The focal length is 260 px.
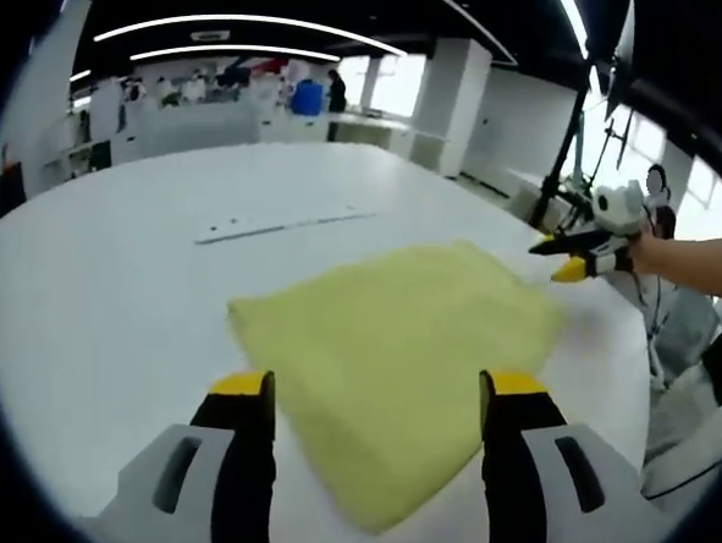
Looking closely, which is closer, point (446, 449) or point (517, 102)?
point (446, 449)

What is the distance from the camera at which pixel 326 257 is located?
317mm

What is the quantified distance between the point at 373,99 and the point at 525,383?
603.1cm

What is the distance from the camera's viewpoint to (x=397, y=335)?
0.226 metres

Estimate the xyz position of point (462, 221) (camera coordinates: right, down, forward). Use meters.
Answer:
(0.205, -0.100, 0.492)

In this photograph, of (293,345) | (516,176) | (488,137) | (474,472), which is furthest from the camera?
(488,137)

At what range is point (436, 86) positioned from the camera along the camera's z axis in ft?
10.543

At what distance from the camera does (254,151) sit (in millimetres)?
699

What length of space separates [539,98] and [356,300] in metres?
4.793

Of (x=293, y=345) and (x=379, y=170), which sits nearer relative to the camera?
(x=293, y=345)

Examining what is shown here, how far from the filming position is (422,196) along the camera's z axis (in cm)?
57.1

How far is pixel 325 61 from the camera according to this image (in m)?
4.786

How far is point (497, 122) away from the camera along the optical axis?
3.543 metres

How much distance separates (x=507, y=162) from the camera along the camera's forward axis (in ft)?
12.053

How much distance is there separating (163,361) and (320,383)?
5.41 inches

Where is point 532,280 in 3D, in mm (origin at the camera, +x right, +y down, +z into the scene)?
(279, 16, 359)

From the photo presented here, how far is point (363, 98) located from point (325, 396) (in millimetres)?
6057

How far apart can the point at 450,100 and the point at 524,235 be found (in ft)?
12.246

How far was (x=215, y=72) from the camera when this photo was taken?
3.507 meters

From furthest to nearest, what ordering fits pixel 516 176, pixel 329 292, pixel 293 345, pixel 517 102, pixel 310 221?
pixel 517 102 → pixel 516 176 → pixel 310 221 → pixel 329 292 → pixel 293 345

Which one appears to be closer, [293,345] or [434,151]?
[293,345]

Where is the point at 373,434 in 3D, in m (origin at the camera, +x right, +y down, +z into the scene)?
(0.007, 0.108, 0.147)
